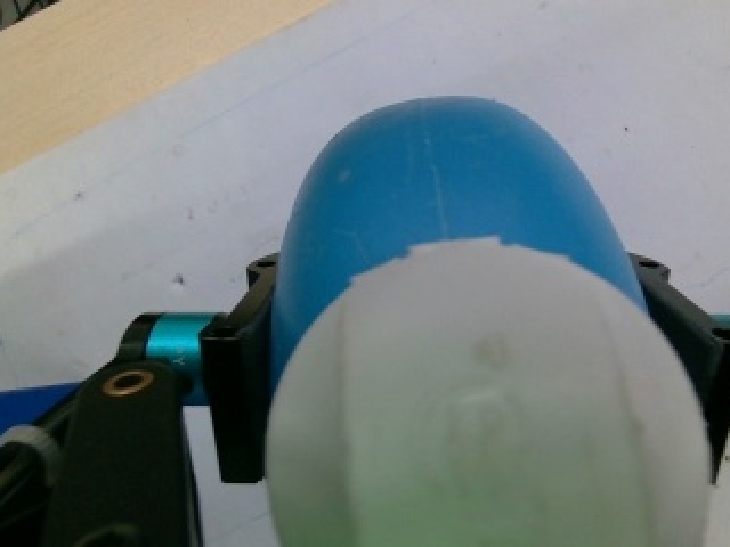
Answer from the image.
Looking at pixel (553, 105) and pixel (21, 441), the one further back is pixel (553, 105).
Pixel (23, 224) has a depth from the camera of 258mm.
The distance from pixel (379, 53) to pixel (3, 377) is 240mm.
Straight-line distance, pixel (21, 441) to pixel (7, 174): 244mm.
